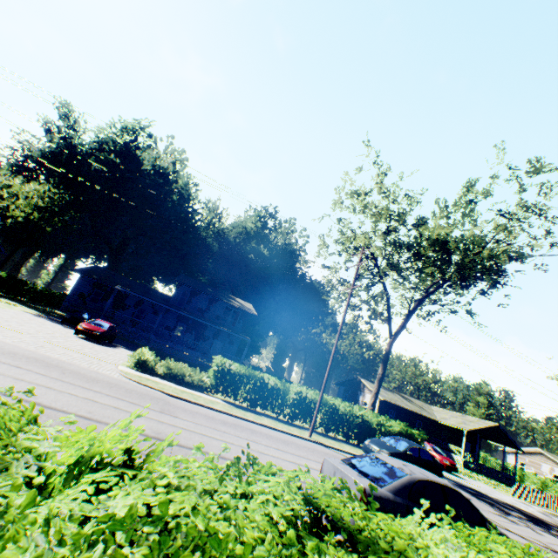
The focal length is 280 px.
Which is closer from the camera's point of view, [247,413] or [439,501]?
[439,501]

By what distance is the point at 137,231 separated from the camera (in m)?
49.7

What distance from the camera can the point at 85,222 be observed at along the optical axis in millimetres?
51938

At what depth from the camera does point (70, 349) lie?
14766 millimetres

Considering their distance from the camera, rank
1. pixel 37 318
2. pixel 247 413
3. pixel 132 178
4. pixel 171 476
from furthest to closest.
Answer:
pixel 132 178 → pixel 37 318 → pixel 247 413 → pixel 171 476

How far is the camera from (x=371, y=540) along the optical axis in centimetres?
186

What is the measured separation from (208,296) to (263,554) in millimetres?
36429

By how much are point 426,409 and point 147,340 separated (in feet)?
136

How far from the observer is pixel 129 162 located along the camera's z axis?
1763 inches

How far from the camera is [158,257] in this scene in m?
55.0

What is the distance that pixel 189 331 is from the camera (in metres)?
34.8

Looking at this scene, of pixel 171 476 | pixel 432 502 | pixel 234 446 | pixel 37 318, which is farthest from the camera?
pixel 37 318

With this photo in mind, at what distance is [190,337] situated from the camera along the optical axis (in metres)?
34.7

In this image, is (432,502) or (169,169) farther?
(169,169)

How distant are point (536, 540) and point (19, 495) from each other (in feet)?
61.5

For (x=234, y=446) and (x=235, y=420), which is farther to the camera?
(x=235, y=420)

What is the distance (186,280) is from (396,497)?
35.2 metres

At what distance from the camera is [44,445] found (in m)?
1.44

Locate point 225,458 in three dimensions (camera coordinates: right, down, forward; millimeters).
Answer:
(-1450, 4847, 7547)

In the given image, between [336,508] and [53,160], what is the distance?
60.5 m

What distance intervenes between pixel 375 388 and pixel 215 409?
14.7 metres

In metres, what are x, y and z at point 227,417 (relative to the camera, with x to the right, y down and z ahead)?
(-2.35, 6.37, 12.86)

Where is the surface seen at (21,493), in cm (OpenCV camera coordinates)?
(-99, 83, 107)
